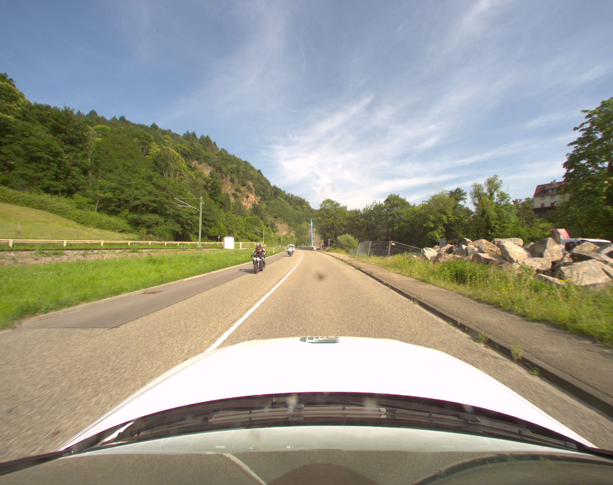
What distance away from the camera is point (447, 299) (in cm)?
602

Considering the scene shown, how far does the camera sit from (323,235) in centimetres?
7893

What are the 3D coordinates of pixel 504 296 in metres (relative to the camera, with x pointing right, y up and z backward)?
(4.45, -1.19, -5.22)

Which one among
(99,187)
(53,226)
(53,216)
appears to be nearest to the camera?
(53,226)

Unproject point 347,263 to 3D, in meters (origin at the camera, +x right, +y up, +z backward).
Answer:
(3.36, -1.70, -19.28)

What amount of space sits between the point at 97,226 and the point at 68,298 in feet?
146

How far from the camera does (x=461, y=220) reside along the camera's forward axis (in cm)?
3467

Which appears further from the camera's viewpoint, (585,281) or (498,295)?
(585,281)

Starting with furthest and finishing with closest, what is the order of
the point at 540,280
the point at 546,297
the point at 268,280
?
the point at 268,280
the point at 540,280
the point at 546,297

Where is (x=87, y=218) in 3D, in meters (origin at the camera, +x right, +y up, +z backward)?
(-36.40, 3.95, -41.95)

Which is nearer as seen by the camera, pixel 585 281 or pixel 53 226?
pixel 585 281

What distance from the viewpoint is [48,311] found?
5668 millimetres

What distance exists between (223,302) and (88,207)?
198 feet

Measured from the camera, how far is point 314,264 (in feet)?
63.5

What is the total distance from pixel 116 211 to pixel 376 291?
6237cm

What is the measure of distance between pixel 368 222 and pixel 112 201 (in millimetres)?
54741

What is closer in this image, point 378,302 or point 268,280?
point 378,302

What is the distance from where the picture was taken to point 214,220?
6669cm

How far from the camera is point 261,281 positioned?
10612 mm

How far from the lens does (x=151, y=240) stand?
43.0 meters

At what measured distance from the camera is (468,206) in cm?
4031

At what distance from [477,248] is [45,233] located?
45.4 meters

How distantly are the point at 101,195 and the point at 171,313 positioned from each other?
52735 mm
